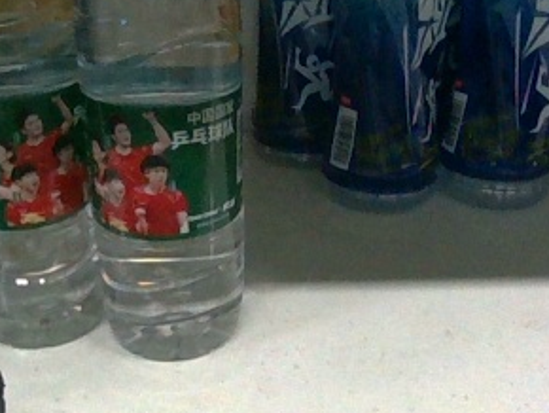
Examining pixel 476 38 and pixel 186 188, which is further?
pixel 476 38

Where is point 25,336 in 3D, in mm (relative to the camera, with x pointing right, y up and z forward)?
(-108, -56, 322)

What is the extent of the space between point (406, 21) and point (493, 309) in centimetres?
15.4

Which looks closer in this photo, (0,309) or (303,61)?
(0,309)

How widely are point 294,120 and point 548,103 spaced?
15.0cm

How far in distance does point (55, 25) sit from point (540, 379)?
0.783 feet

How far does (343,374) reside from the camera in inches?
12.49

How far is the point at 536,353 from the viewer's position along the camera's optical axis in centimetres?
33.2

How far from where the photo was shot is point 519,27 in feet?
1.335

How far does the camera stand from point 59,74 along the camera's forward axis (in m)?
0.280

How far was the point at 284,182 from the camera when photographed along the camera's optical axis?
477 millimetres

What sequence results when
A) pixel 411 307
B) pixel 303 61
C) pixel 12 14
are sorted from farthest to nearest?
pixel 303 61 → pixel 411 307 → pixel 12 14

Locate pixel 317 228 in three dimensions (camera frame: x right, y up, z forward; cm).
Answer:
(2.4, -1.2, 43.0)

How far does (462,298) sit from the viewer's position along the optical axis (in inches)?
14.55

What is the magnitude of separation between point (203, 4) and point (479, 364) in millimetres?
188

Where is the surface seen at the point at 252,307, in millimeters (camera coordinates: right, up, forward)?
(-10, -48, 356)

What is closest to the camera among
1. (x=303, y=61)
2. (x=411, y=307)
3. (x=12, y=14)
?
(x=12, y=14)

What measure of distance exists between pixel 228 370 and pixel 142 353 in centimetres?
3.8

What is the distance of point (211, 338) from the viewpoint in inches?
12.74

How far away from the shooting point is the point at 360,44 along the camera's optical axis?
0.412m

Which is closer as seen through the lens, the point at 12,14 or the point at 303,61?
the point at 12,14

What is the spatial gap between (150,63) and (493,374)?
0.189 m

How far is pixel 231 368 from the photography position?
0.319m
